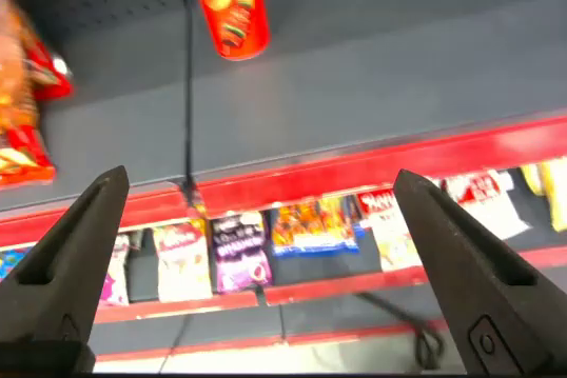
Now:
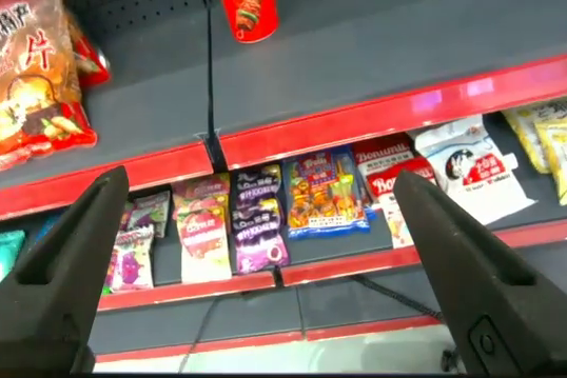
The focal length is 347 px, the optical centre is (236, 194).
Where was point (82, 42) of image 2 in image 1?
[38, 49]
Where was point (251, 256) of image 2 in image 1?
[233, 274]
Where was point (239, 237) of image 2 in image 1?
[221, 252]
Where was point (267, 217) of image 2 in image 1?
[250, 231]
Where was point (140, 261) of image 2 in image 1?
[114, 276]
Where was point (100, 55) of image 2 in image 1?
[60, 63]
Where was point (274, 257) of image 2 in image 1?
[257, 276]
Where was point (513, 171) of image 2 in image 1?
[508, 192]
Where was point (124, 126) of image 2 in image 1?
[87, 158]
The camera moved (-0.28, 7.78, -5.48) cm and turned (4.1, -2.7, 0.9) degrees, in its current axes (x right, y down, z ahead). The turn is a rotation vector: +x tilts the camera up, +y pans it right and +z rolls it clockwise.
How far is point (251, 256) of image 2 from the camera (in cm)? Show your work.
Same point in image 1: (233, 274)
Lens distortion: small
Without the rotation = (233, 274) rotated by (-4.1, 2.7, -0.9) degrees = (251, 301)
Shift in y = 301 - 256 = 45 px
Pixels from centre = 301 - 194 = 107 px
Depth = (focal length · move down - pixels from centre · move ahead) / shift = (347 · 7.78 - 107 · (-5.48)) / 45 = (2699.66 - (-586.36)) / 45 = 3286.02 / 45 = 73.0 cm
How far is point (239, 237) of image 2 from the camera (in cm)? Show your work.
Same point in image 1: (221, 252)
Lens distortion: small
Without the rotation = (221, 252) rotated by (-4.1, 2.7, -0.9) degrees = (238, 278)
Shift in y = 278 - 237 = 41 px
Pixels from centre = 278 - 194 = 84 px
Depth = (focal length · move down - pixels from centre · move ahead) / shift = (347 · 7.78 - 84 · (-5.48)) / 41 = (2699.66 - (-460.32)) / 41 = 3159.98 / 41 = 77.1 cm
